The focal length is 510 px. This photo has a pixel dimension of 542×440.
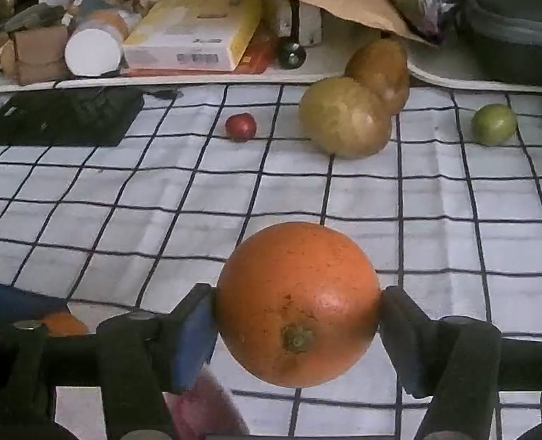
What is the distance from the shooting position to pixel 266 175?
0.34 meters

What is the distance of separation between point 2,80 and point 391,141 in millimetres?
390

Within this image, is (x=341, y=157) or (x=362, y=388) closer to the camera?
(x=362, y=388)

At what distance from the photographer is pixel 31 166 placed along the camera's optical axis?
378 millimetres

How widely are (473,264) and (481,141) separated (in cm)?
10.9

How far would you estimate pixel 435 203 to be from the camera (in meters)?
0.30

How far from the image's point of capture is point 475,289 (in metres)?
0.26

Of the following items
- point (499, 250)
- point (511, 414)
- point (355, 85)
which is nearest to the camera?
point (511, 414)

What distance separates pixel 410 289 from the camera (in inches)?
10.31

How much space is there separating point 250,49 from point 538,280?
318mm

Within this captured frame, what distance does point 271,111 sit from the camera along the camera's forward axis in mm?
389

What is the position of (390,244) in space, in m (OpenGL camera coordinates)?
(0.067, -0.014, -0.286)

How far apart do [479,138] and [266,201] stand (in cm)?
15.3

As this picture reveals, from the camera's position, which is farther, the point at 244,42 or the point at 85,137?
the point at 244,42

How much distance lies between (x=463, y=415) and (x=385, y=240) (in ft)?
0.75

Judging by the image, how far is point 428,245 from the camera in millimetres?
281

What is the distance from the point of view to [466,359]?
7.8 centimetres

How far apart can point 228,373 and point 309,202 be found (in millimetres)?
123

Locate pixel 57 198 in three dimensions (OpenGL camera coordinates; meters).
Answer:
(-0.153, 0.013, -0.347)

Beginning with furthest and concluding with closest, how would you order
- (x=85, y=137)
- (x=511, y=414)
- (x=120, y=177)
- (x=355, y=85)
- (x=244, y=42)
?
(x=244, y=42)
(x=85, y=137)
(x=120, y=177)
(x=355, y=85)
(x=511, y=414)

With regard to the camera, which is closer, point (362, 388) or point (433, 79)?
point (362, 388)

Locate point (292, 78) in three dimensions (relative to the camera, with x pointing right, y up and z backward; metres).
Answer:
(0.017, 0.111, -0.394)

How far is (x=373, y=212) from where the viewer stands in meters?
0.30
